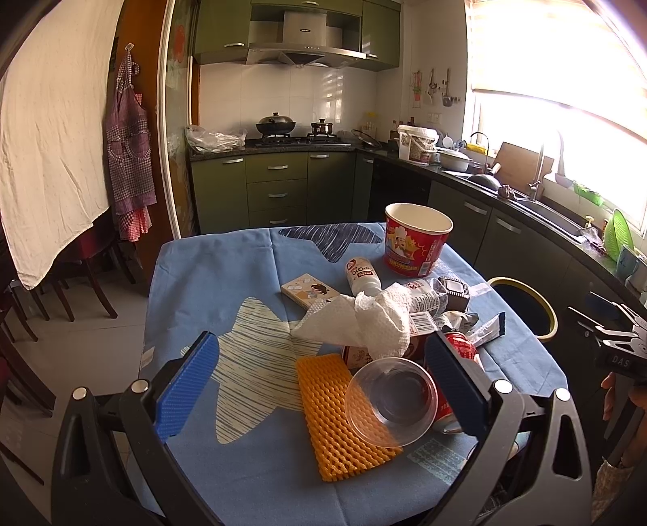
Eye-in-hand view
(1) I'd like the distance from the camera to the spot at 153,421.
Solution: approx. 0.05 metres
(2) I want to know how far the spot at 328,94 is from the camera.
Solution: approx. 1.99 metres
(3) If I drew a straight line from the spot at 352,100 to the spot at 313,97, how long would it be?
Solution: approx. 0.40 metres
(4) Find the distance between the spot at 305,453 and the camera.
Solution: approx. 0.19 metres
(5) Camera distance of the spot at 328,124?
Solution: approx. 1.88 metres
